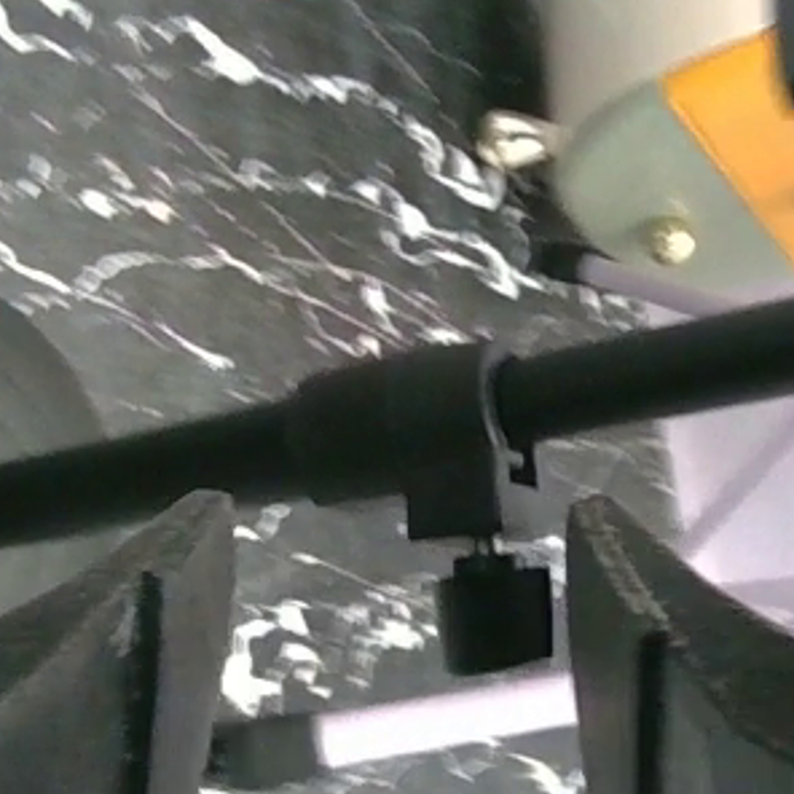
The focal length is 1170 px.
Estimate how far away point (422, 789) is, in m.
0.38
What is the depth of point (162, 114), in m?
0.33
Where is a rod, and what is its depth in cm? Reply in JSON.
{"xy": [202, 457], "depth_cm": 17.5}
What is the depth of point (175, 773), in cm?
11.4
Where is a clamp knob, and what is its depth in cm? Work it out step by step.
Location: (492, 610)
Endpoints: (491, 548), (499, 671)
Size in pixels = sqrt((499 - 491)^2 + (671 - 548)^2) = 123 px
Actual size ≈ 1.6 cm
Depth = focal length * actual size / size in pixels = 1170 * 1.6 / 123 = 15.2 cm
